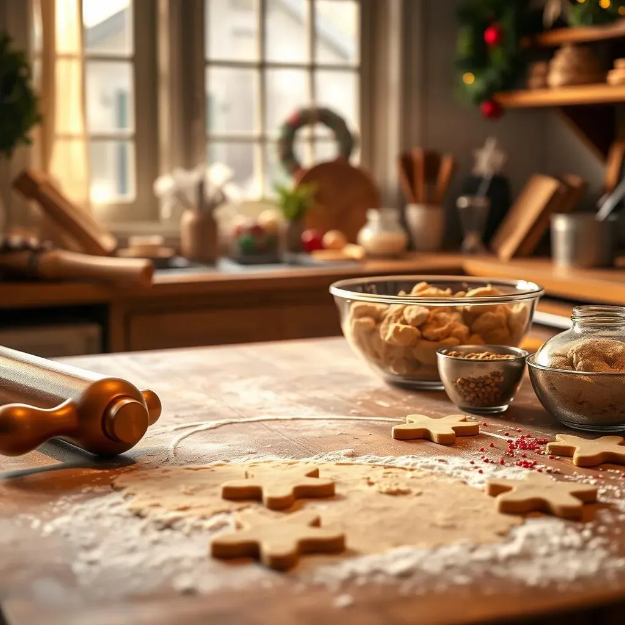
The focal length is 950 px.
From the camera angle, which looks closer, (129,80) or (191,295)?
(191,295)

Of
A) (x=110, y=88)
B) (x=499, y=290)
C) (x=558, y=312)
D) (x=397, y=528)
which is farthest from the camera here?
(x=110, y=88)

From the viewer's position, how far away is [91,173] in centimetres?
344

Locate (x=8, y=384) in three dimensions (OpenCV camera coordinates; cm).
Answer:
(-35, 8, 110)

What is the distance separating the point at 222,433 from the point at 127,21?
268 cm

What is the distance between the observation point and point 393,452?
3.36ft

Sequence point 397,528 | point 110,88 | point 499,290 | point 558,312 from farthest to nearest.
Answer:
point 110,88, point 558,312, point 499,290, point 397,528

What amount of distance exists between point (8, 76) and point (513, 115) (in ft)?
6.66

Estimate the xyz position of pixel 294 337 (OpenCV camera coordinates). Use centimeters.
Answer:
(-5, 8, 288)

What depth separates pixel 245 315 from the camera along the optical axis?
9.29 feet

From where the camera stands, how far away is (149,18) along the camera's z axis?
3.46m

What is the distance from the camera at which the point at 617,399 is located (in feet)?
3.54

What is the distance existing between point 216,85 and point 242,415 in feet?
8.56

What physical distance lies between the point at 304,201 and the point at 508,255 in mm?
745

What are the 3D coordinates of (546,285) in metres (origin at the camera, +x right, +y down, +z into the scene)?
(0.69, -0.08, 2.79)

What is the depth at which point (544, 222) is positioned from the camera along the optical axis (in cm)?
334

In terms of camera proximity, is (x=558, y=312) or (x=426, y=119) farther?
(x=426, y=119)

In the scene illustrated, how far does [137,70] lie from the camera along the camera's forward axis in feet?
11.4

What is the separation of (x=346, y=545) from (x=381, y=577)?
0.21 ft

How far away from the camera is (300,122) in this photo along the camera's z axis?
11.7 ft

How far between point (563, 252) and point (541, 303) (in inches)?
9.3

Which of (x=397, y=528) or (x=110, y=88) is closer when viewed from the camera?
(x=397, y=528)

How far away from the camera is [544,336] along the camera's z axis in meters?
1.87
